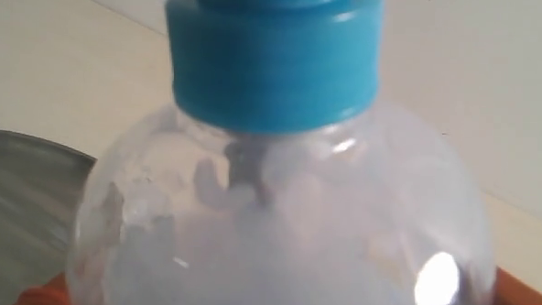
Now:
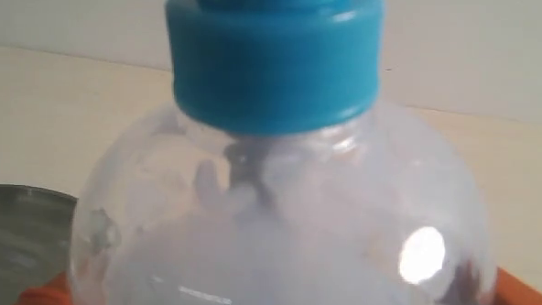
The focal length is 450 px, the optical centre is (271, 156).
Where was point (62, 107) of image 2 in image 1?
[100, 66]
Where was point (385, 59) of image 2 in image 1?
[430, 119]
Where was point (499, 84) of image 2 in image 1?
[524, 176]
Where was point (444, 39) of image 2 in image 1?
[491, 119]
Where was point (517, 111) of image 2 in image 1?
[531, 205]
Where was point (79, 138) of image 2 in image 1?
[115, 107]
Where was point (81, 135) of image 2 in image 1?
[118, 103]
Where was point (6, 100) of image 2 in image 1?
[39, 39]
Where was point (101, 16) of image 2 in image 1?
out of view
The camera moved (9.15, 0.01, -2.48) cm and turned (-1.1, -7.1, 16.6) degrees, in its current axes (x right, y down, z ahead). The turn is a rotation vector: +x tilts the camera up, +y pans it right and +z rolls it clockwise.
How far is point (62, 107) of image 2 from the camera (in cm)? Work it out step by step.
Same point in image 1: (100, 66)
Lens distortion: small
With the camera's turn undone = (100, 66) rotated by (1.1, 7.1, -16.6) degrees = (141, 104)
Shift in x = 141 − 62 = 79 px
Pixels from centre = 141 − 271 = -130 px
Depth = (focal length × move right − pixels from centre × move ahead) ÷ shift = (450 × 9.15 − (-130) × (-2.48)) ÷ 79 = (4117.5 − 322.4) ÷ 79 = 3795.1 ÷ 79 = 48.0 cm
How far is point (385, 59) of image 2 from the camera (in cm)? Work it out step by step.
Same point in image 1: (430, 119)
Lens distortion: small
With the camera's turn undone = (430, 119) rotated by (1.1, 7.1, -16.6) degrees = (476, 54)
Shift in x = 476 − 385 = 91 px
Pixels from centre = 476 − 271 = 205 px
Depth = (focal length × move right − pixels from centre × move ahead) ÷ shift = (450 × 9.15 − 205 × (-2.48)) ÷ 91 = (4117.5 − (-508.4)) ÷ 91 = 4625.9 ÷ 91 = 50.8 cm
